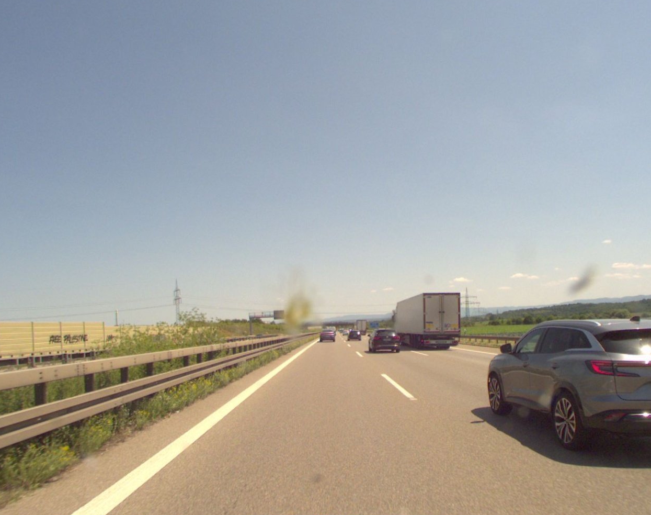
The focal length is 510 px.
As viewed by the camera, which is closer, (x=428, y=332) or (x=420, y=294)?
(x=428, y=332)

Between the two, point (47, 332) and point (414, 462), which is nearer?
point (414, 462)

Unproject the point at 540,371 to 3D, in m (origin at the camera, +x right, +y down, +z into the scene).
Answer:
(2.99, 1.56, 6.90)

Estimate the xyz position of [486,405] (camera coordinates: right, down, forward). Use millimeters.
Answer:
(3132, 2853, 9608)

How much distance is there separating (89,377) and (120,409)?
2.25 ft

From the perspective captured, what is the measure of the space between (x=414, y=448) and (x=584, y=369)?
2213 mm

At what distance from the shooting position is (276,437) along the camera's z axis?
23.1 feet

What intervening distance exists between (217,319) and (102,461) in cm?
1057

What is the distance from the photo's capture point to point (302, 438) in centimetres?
686

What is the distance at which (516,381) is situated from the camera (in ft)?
25.5

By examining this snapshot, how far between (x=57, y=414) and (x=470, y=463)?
4.91 m

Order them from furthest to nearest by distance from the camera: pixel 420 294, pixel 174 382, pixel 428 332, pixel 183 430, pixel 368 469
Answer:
1. pixel 420 294
2. pixel 428 332
3. pixel 174 382
4. pixel 183 430
5. pixel 368 469

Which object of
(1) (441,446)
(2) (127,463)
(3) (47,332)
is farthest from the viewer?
(3) (47,332)

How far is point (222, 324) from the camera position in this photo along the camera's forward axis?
1635 cm

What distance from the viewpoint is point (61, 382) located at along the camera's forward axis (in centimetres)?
744

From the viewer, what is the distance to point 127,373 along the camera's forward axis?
9009 mm

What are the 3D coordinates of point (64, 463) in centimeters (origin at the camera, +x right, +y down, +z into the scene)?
(-278, 216, 515)

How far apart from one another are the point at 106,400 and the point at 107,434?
862 mm

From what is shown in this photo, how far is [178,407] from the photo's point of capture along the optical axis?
9.51 meters

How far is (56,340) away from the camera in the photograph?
51032 mm

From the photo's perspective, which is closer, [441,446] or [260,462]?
[260,462]

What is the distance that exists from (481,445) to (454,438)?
1.67ft

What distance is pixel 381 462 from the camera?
18.4ft
